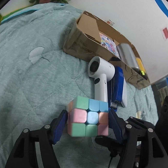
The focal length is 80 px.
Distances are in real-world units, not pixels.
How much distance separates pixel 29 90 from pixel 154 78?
287.9cm

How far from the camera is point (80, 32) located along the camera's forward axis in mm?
169

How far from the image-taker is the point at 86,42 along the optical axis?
0.186 meters

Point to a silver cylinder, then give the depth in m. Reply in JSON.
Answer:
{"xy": [126, 54], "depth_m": 0.295}

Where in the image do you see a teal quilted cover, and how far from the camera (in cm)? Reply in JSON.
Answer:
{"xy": [23, 77], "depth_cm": 12.9}

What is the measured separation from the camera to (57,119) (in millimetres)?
90

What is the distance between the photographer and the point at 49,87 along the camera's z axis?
0.516ft

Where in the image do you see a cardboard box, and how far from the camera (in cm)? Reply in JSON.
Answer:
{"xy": [85, 50], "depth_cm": 20.9}

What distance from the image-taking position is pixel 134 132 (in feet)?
0.196

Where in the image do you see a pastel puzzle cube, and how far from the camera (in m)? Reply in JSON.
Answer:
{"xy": [88, 119], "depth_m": 0.104}

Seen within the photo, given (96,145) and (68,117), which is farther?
(96,145)

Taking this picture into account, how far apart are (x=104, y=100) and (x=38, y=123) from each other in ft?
0.486

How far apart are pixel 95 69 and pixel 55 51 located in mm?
125

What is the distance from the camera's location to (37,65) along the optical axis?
158 mm

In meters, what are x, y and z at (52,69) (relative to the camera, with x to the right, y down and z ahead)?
(-0.075, -0.036, 0.177)

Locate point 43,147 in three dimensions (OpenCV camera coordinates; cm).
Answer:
(-3.7, 5.3, 4.6)

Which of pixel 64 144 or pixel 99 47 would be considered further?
pixel 99 47

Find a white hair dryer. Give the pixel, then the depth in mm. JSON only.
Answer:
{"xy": [101, 76], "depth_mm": 201}

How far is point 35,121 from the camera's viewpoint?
4.46 inches

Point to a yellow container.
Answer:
(139, 63)

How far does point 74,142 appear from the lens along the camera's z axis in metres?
0.129

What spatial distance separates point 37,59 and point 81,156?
0.242m

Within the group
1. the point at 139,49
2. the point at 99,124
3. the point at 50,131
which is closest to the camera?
the point at 50,131
